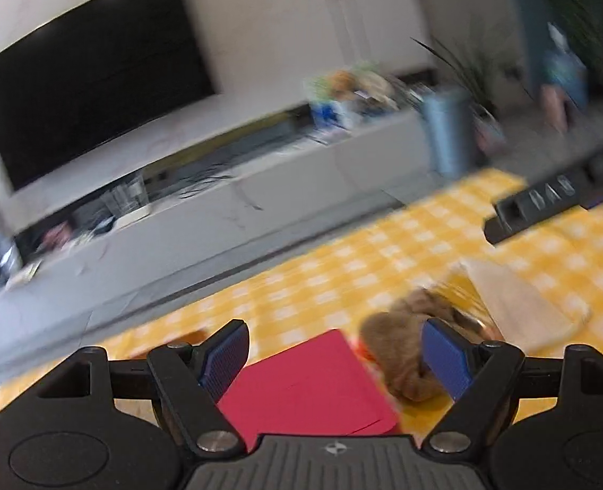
**Question:** What's the camera's distance to the point at (310, 226)?
Options: 1.69 m | 1.10 m
**Answer:** 1.69 m

**Question:** Which lies at the greater depth: the point at (461, 33) or the point at (22, 39)?
Options: the point at (461, 33) | the point at (22, 39)
**Answer:** the point at (461, 33)

**Question:** What's the z-distance of the point at (217, 257) from the camera?
Options: 1.72 m | 0.86 m | 0.43 m | 0.22 m
**Answer:** 1.72 m

